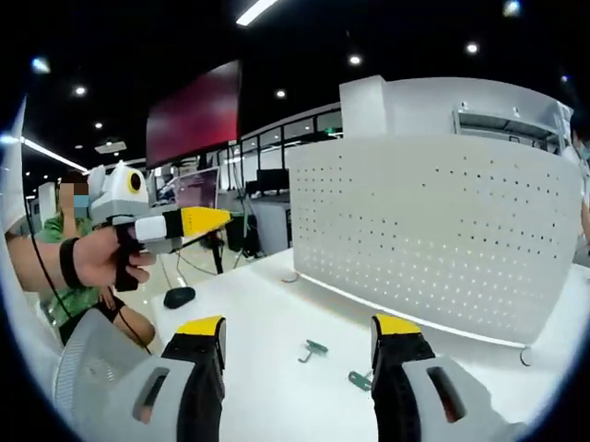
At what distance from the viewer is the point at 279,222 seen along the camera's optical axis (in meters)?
2.43

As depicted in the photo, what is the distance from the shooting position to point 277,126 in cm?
453.6

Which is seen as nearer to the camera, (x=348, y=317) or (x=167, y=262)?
(x=348, y=317)

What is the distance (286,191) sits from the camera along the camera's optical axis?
3.18 meters

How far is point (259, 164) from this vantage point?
482.9cm

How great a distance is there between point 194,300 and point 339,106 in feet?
13.13

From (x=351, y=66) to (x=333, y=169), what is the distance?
10.346 feet

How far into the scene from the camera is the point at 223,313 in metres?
0.40

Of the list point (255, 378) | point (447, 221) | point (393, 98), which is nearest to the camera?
point (255, 378)

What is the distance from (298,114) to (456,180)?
4.51 m

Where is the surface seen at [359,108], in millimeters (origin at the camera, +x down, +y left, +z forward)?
(-1714, -867, 2308)

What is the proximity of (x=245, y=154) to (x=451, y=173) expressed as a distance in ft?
19.89

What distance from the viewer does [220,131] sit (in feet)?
1.88

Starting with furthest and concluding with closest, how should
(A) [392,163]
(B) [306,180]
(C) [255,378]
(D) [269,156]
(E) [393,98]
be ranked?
(D) [269,156]
(E) [393,98]
(B) [306,180]
(A) [392,163]
(C) [255,378]

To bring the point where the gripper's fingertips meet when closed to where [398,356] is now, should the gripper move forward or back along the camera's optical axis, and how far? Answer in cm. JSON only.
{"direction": "back", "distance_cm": 6.6}

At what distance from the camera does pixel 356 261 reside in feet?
1.38

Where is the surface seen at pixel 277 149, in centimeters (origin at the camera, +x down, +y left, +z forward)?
(-201.5, 54.6, 470.7)

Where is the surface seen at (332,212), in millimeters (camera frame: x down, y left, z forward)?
(-36, -78, 442)

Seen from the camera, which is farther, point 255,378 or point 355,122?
point 355,122

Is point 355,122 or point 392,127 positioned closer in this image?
point 392,127

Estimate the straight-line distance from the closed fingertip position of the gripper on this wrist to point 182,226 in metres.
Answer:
0.13

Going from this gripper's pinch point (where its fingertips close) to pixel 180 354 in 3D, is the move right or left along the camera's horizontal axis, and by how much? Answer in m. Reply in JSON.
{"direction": "left", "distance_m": 0.063}

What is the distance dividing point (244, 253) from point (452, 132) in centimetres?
331.6

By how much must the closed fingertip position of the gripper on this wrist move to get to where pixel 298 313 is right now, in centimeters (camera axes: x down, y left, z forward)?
(13.8, 1.1, 28.2)

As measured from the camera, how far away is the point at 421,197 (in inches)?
11.33

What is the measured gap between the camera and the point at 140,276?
0.17 metres

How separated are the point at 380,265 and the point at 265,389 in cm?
32.1
